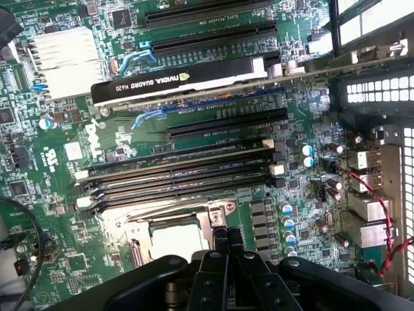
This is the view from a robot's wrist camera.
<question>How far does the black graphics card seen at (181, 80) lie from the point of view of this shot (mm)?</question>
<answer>123 mm</answer>
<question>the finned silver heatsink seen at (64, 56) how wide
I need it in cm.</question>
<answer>4.6 cm</answer>
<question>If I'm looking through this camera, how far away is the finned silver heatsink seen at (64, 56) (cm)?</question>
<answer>17.9 cm</answer>
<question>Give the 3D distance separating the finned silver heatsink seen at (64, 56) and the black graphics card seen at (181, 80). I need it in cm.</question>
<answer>11.0 cm</answer>
